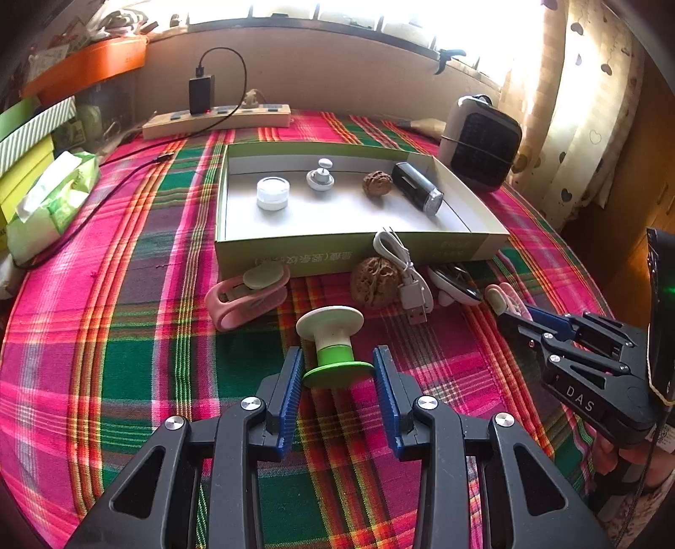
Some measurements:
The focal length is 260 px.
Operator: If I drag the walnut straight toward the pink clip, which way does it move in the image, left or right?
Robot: Left
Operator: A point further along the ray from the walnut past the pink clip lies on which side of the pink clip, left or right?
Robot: Left
